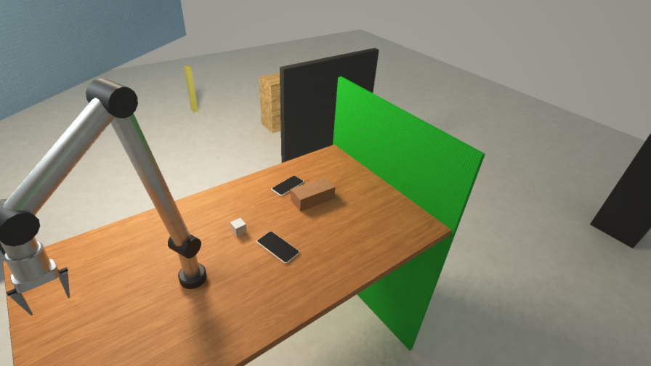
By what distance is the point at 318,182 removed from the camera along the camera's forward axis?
5.235 feet

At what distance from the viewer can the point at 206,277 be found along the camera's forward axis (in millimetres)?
1245

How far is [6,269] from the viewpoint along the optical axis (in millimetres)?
1231

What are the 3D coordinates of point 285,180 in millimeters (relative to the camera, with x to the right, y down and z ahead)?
(-179, -12, 1685)

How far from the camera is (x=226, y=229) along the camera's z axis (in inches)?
56.44

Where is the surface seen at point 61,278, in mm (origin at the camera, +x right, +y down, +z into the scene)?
(-567, 205, 800)

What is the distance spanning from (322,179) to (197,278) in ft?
2.18

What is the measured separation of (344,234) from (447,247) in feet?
1.48

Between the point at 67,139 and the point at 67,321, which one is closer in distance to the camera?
the point at 67,139

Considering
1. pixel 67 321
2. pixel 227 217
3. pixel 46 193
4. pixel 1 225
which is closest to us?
pixel 1 225

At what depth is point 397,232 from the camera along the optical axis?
1.47 m

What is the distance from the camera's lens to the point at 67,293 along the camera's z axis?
0.83 metres

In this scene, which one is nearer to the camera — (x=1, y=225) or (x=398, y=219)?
(x=1, y=225)

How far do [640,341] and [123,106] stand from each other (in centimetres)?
286.6

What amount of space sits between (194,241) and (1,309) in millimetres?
1834

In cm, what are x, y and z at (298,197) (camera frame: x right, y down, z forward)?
(-11.0, 5.7, 151.1)

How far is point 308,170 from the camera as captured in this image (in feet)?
5.81

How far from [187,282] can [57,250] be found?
52.0cm

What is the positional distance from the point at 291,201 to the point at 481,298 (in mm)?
1513

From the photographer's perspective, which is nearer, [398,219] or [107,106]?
[107,106]

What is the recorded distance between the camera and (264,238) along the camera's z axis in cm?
139.4

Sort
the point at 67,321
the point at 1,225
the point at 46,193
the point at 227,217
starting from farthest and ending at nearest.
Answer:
the point at 227,217, the point at 67,321, the point at 46,193, the point at 1,225

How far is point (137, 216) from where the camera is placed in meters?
1.46
